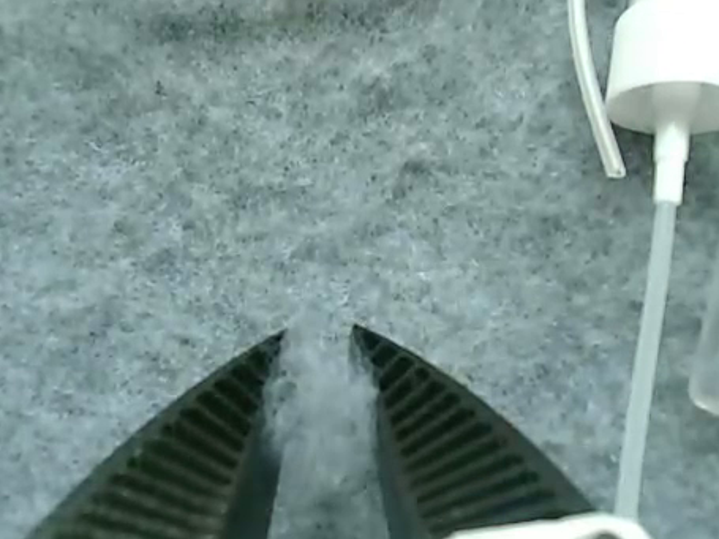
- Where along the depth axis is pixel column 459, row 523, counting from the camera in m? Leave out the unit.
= 0.087
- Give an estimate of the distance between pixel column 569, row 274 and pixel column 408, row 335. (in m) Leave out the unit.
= 0.032
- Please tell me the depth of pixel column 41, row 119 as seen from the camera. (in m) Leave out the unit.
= 0.141
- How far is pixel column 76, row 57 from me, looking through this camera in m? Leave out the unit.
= 0.141
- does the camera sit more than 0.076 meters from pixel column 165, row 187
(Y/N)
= Y
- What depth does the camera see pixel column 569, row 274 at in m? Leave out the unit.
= 0.134
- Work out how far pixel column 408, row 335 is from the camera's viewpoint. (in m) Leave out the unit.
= 0.135
